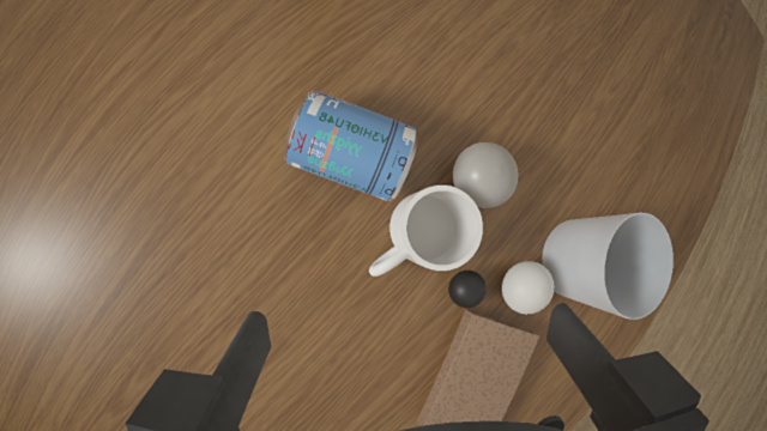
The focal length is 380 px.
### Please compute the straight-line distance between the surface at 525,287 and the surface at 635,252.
about 0.149 m

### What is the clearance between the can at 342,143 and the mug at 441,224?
about 0.011 m

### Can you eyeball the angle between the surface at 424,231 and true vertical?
about 90 degrees

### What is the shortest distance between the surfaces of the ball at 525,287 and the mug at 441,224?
about 0.059 m

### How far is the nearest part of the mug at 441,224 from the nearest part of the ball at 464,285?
about 0.018 m

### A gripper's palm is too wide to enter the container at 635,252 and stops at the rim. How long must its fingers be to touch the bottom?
about 0.112 m

